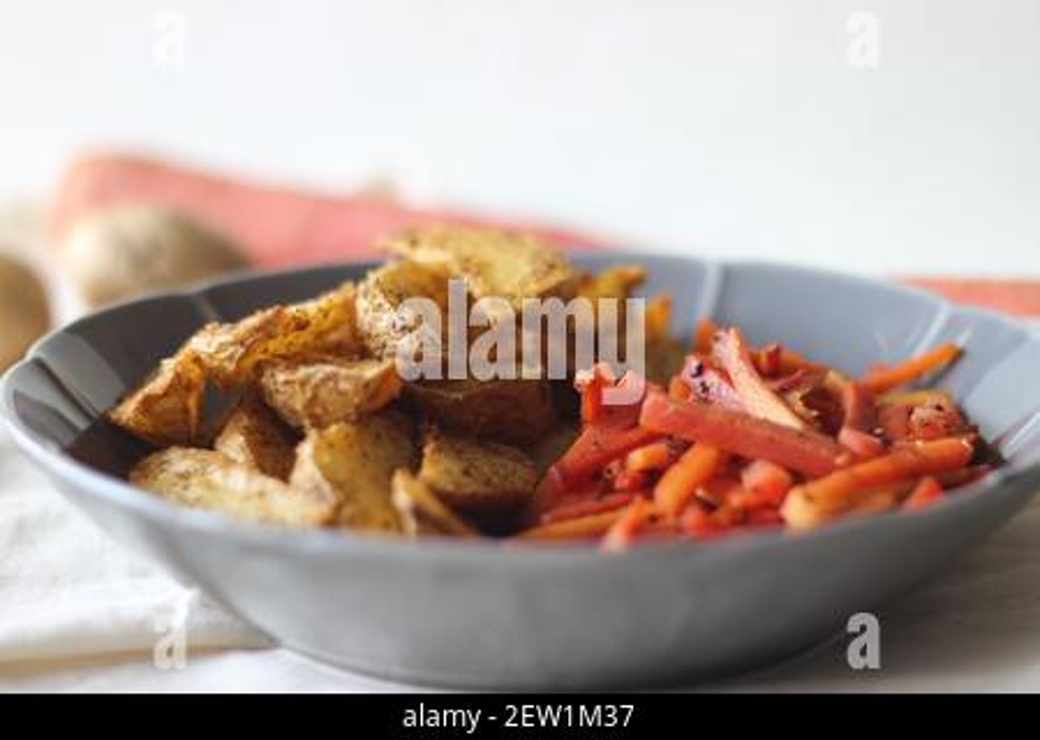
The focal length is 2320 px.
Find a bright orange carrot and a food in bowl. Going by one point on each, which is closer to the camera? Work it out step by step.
Bright orange carrot: at (872, 479), depth ≈ 46.6 cm
Food in bowl: at (525, 422), depth ≈ 51.5 cm
Comparison: 46.6 < 51.5
Answer: bright orange carrot
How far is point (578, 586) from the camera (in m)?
0.42
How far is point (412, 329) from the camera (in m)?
0.51
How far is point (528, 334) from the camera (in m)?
0.53
